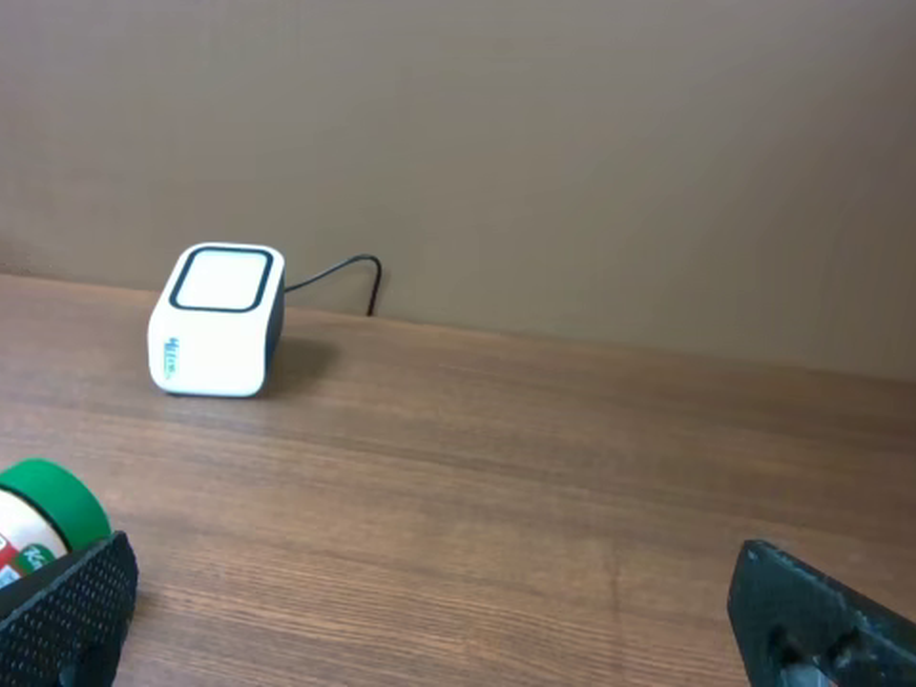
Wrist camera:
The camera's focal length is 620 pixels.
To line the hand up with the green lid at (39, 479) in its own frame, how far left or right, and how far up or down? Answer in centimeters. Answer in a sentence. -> The alignment correction needed for the green lid at (39, 479) in the gripper's frame is 18.4 cm left and 10.6 cm down.
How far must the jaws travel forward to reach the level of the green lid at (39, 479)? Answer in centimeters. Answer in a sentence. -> Along where the gripper points, the separation between its tips and the green lid at (39, 479) is 16.0 cm.
